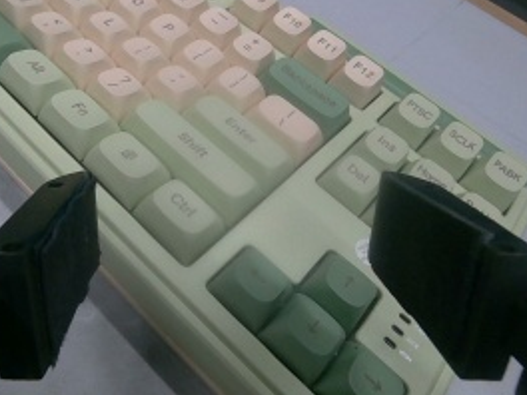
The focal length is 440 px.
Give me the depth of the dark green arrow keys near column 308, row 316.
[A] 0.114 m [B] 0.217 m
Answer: A
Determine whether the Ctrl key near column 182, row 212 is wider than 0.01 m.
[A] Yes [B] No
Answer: A
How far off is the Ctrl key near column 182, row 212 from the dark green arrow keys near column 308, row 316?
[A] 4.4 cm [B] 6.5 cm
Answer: A
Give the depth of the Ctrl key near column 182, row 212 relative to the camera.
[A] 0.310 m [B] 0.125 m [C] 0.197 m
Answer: B
